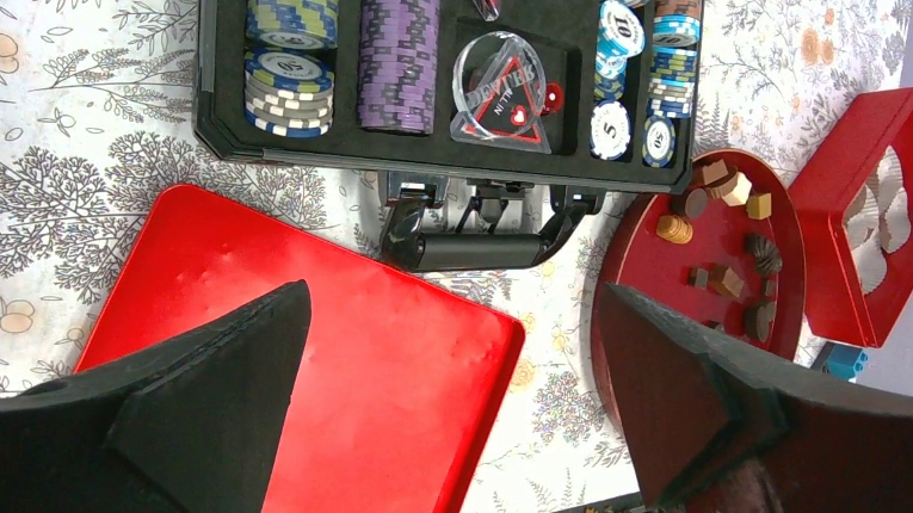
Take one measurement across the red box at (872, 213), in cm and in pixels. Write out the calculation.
Real size ≈ 28.0 cm
Endpoints: (856, 98), (889, 333)
Apparent size = √((889 − 856)² + (333 − 98)²) = 237 px
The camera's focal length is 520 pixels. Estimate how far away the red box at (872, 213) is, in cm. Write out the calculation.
Distance from the camera = focal length × real size ÷ apparent size = 520 × 28.0 ÷ 237 = 61.4 cm
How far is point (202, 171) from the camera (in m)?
0.262
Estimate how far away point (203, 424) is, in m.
0.088
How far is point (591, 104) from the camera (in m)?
0.328
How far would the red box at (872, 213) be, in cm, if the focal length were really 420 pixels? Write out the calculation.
Distance from the camera = focal length × real size ÷ apparent size = 420 × 28.0 ÷ 237 = 49.6 cm
